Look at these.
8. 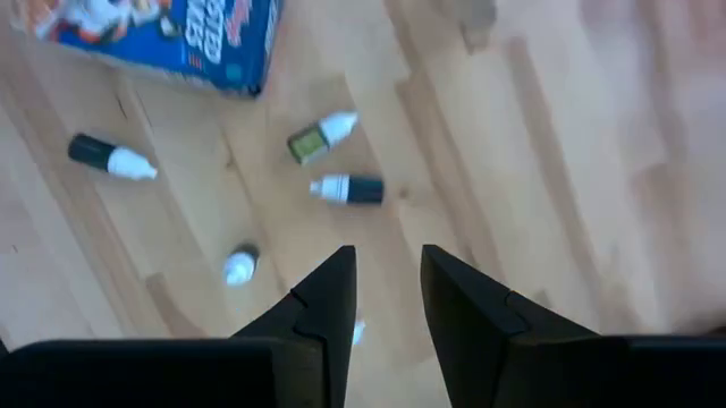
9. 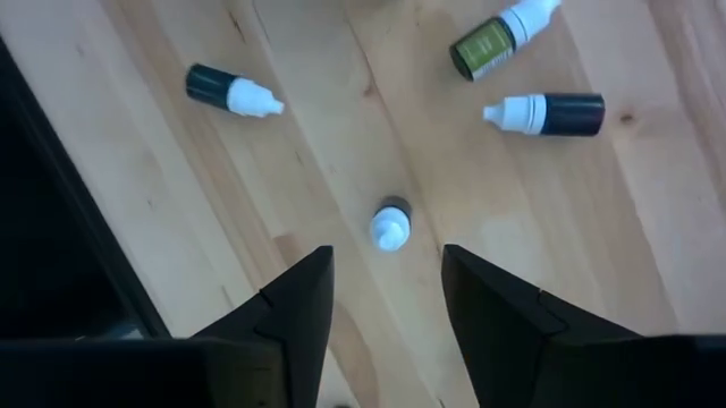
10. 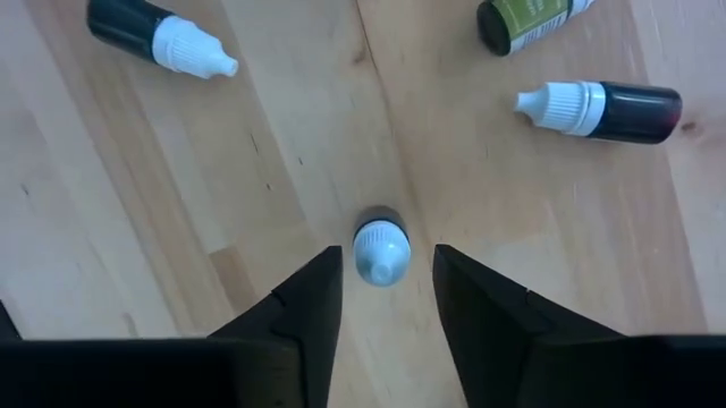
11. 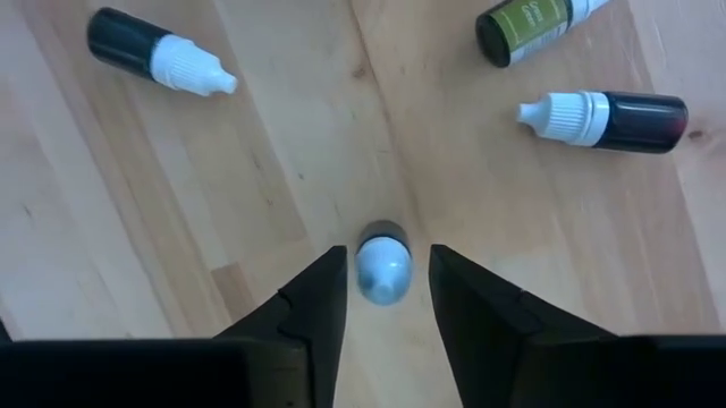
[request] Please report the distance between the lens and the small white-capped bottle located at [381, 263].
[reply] approx. 0.10 m
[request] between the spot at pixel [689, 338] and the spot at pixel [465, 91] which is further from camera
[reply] the spot at pixel [465, 91]
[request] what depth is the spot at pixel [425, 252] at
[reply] approx. 0.14 m
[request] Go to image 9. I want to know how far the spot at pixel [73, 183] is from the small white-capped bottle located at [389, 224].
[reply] approx. 0.20 m
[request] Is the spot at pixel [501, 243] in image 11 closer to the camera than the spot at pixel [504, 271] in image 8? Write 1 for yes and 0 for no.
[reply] 1
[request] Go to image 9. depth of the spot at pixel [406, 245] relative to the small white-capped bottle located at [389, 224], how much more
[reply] approx. 0.04 m
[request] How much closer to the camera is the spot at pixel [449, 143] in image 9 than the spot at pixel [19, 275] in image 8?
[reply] 0.05 m
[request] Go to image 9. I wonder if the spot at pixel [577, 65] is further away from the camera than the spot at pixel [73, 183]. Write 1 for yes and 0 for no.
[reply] 0
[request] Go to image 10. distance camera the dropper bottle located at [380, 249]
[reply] approx. 0.10 m
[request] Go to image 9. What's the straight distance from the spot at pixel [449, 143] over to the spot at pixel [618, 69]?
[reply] approx. 0.08 m
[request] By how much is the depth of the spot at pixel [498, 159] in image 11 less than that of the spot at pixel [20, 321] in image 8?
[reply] 0.11 m
